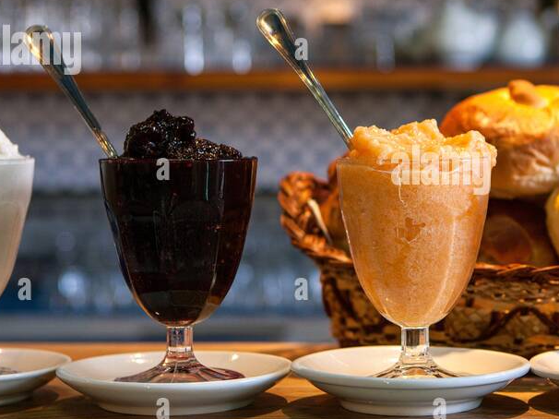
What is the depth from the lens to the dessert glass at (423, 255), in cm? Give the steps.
Opposite edges: (413, 161), (413, 378)
Real span across the line of sight ~ 16.5 cm
Apparent span = 378 - 161 = 217 px
Focal length ~ 1200 px
Depth = focal length * real span / apparent span = 1200 * 16.5 / 217 = 91.2 cm
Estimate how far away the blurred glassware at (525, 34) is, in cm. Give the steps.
Opposite edges: (522, 9), (522, 67)
Real span across the line of sight ~ 15.4 cm
Apparent span = 67 - 9 = 58 px
Depth = focal length * real span / apparent span = 1200 * 15.4 / 58 = 318.6 cm
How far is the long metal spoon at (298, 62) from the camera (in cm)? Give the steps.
Opposite edges: (266, 9), (345, 143)
Real span across the line of sight ~ 12.7 cm
Apparent span = sqrt((345 - 266)**2 + (143 - 9)**2) = 156 px
Depth = focal length * real span / apparent span = 1200 * 12.7 / 156 = 97.7 cm
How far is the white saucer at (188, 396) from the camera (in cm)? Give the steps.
Opposite edges: (56, 372), (289, 372)
Real span across the line of sight ~ 17.3 cm
Apparent span = 289 - 56 = 233 px
Depth = focal length * real span / apparent span = 1200 * 17.3 / 233 = 89.1 cm
